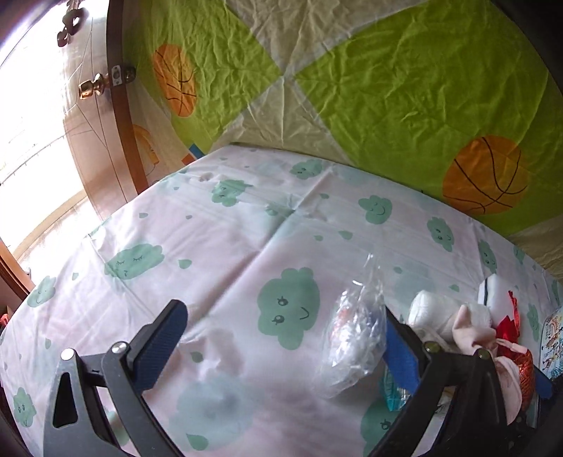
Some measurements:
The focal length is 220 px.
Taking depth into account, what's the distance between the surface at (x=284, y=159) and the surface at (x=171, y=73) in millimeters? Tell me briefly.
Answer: roughly 292 mm
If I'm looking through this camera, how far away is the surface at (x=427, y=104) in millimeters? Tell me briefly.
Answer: Somewhere near 167 mm.
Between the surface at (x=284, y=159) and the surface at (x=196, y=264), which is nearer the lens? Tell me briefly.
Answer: Pretty sure it's the surface at (x=196, y=264).
